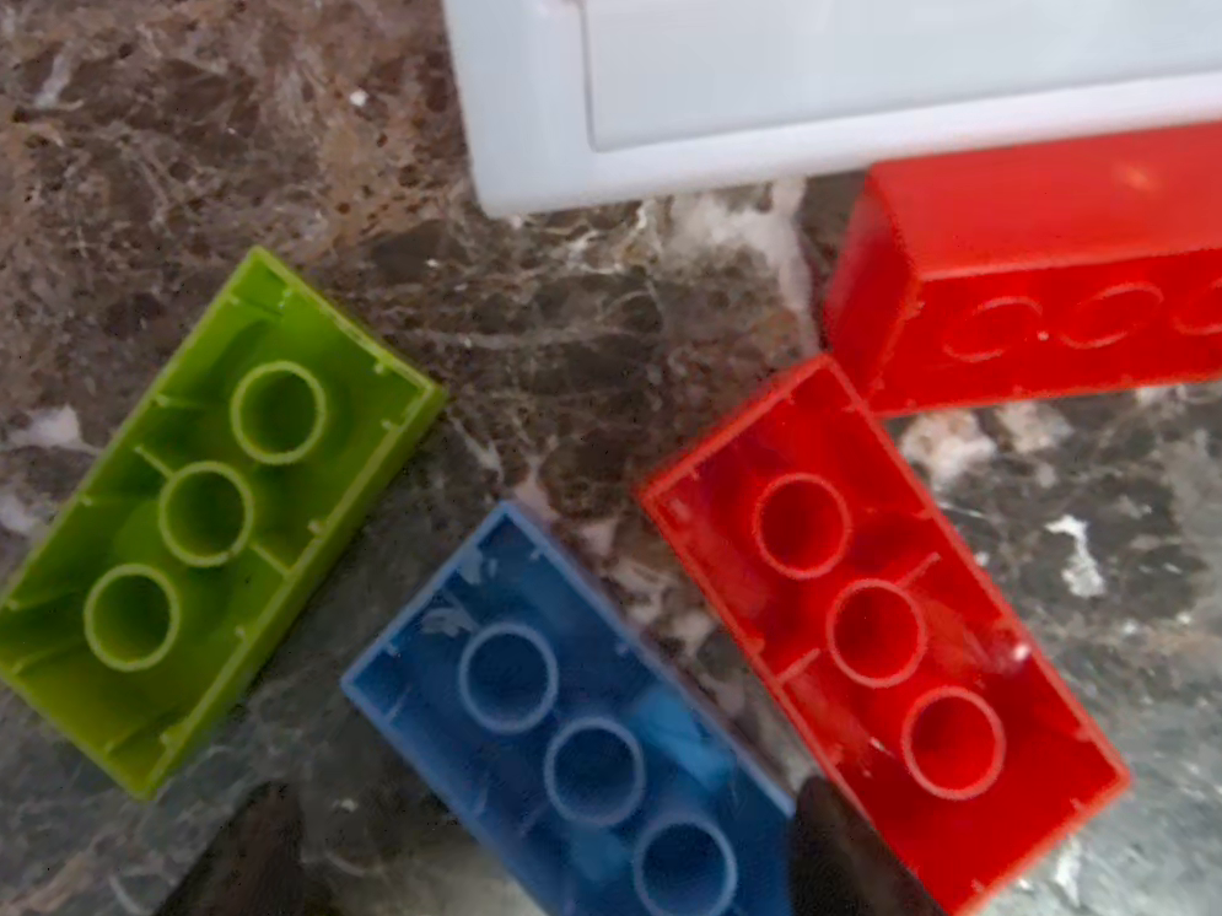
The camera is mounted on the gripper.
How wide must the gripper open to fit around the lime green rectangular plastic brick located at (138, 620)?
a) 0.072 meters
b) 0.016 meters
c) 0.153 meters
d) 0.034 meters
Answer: d) 0.034 meters
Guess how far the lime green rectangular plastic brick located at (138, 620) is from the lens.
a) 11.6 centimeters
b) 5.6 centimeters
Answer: a) 11.6 centimeters
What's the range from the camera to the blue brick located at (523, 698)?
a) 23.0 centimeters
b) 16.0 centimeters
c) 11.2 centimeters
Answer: c) 11.2 centimeters
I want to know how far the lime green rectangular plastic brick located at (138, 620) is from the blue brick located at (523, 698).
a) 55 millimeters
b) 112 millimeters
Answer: a) 55 millimeters
